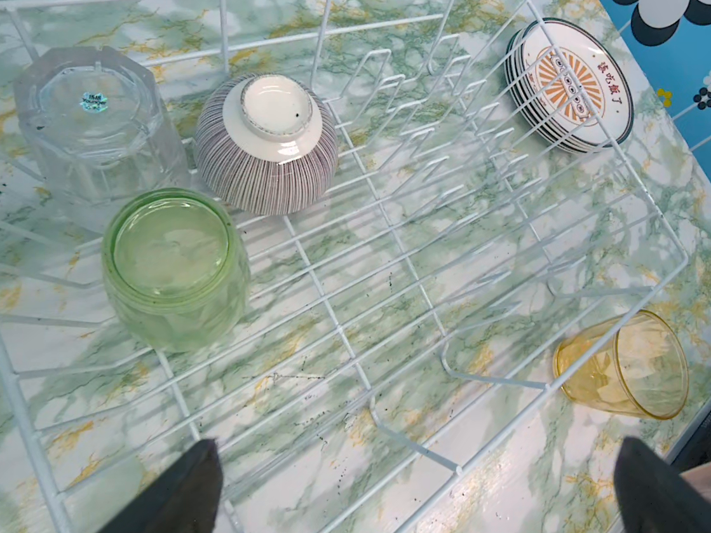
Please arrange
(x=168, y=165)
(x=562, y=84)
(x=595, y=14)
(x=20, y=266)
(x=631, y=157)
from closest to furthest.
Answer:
(x=168, y=165)
(x=20, y=266)
(x=562, y=84)
(x=631, y=157)
(x=595, y=14)

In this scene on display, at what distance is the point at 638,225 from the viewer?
50.2cm

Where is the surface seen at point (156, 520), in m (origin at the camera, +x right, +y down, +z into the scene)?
(-0.032, 0.039, 0.083)

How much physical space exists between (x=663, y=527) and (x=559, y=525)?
36.8cm

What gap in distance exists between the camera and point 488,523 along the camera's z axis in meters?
0.363

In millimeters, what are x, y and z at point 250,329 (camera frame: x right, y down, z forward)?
(-77, 42, 350)

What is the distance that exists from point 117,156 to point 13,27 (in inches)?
8.19

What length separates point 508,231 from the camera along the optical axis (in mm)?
432

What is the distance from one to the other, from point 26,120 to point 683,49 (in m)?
0.801

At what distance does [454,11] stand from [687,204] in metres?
0.413

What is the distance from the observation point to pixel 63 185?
0.265 metres

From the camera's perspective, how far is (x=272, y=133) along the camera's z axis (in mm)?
302

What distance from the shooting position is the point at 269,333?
353mm

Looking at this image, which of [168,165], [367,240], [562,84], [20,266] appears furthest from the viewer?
[562,84]

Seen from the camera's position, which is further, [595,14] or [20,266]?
[595,14]

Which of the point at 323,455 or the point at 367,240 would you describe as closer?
the point at 323,455

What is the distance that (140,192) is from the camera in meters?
0.283

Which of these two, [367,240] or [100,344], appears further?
[367,240]

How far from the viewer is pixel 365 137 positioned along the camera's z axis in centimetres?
42.0

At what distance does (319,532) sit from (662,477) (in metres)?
0.296

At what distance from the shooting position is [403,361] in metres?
0.376

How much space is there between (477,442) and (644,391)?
0.147 metres

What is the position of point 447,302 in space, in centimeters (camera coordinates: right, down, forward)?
(9.0, 3.0, 40.1)
